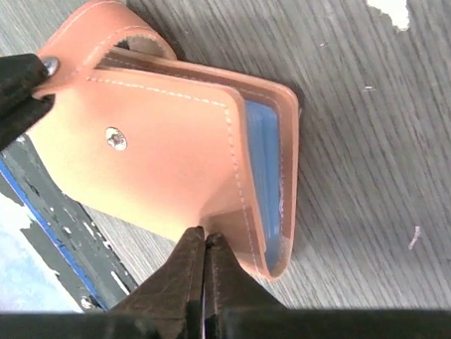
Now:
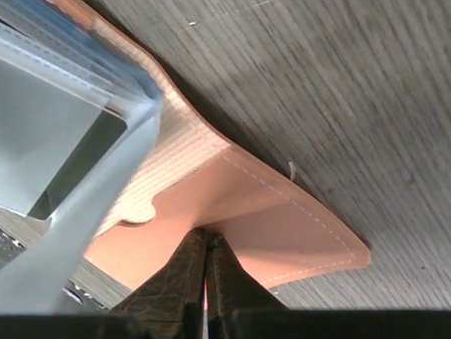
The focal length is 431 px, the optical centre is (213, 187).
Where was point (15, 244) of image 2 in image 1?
[105, 244]
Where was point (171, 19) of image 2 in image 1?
[349, 80]
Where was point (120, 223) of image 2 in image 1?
hidden
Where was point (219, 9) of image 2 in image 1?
[398, 80]
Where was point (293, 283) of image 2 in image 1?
out of view
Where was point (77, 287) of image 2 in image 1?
hidden
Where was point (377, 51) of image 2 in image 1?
out of view
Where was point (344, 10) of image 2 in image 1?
out of view
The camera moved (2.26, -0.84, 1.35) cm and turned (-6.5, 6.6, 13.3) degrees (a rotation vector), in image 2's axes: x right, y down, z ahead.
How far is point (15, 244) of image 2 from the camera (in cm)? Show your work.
Match in image 1: (105, 244)
Lens distortion: small
Without the rotation = (105, 244) rotated by (6.5, -6.6, -13.3) degrees = (63, 226)
Disparity in x = 63 - 15 = 48 px
Pixels from centre = 63 - 213 = -150 px
Depth = (focal length * move right - pixels from centre * move ahead) / disparity = (431 * 2.26 - (-150) * 1.35) / 48 = (974.06 - (-202.5)) / 48 = 1176.56 / 48 = 24.5 cm
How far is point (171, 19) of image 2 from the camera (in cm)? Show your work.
Match in image 1: (349, 80)
Lens distortion: small
Without the rotation = (349, 80) rotated by (6.5, -6.6, -13.3) degrees = (267, 7)
Disparity in x = 267 - 171 = 96 px
Pixels from centre = 267 - 213 = 54 px
Depth = (focal length * move right - pixels from centre * move ahead) / disparity = (431 * 2.26 - 54 * 1.35) / 96 = (974.06 - 72.9) / 96 = 901.16 / 96 = 9.4 cm
